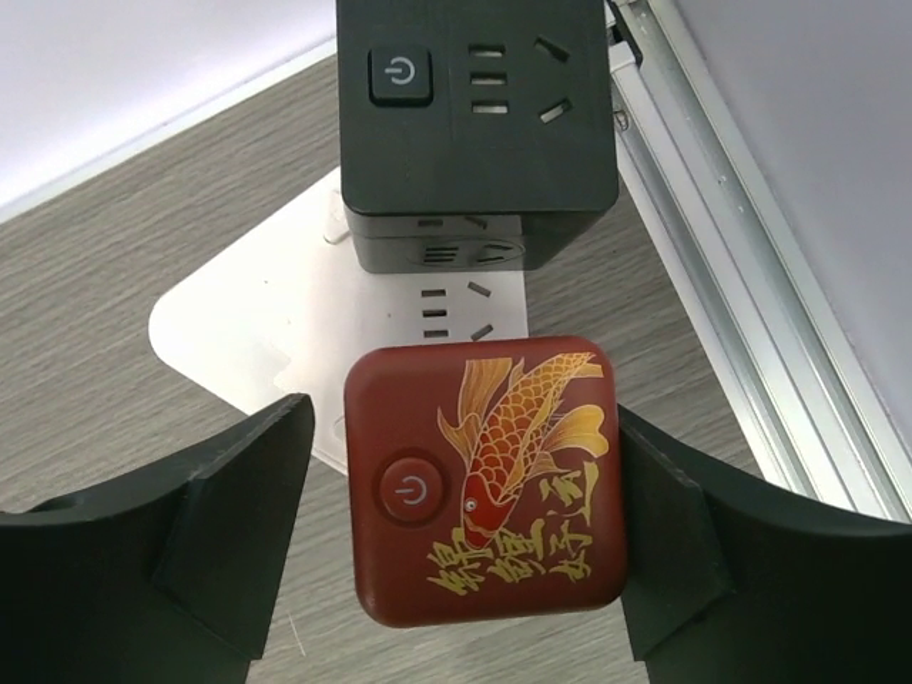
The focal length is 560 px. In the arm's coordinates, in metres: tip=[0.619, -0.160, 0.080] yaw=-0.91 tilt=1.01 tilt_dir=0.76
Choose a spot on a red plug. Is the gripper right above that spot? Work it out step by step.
Red plug: at (486, 476)
Where the gripper would land: (447, 408)
Gap right in the image ~ 0.015 m
Gap up in the image ~ -0.014 m
Image right, in the arm's axes = (cos(yaw), sin(yaw)) = (cos(-0.91), sin(-0.91)) = (0.614, -0.790)
Image up, in the arm's axes = (-sin(yaw), cos(yaw)) = (0.790, 0.614)
Move = gap right * image right + gap up * image up = 0.015 * (0.614, -0.790) + (-0.014) * (0.790, 0.614) = (-0.002, -0.020) m
Goal = tip + move = (0.619, -0.160) + (-0.002, -0.020) = (0.617, -0.180) m
Distance to move = sqrt((-0.002)**2 + (-0.020)**2) = 0.02010 m
Lined up (within 0.02 m)? 0.02010 >= 0.02, so no
